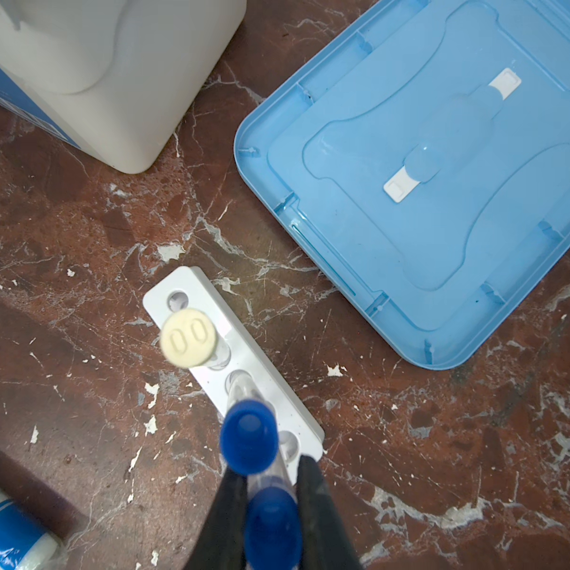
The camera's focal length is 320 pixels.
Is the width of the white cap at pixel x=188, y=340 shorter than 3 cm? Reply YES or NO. YES
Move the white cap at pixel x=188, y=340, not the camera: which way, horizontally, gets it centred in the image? right
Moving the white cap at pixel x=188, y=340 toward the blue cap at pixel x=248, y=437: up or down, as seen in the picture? down
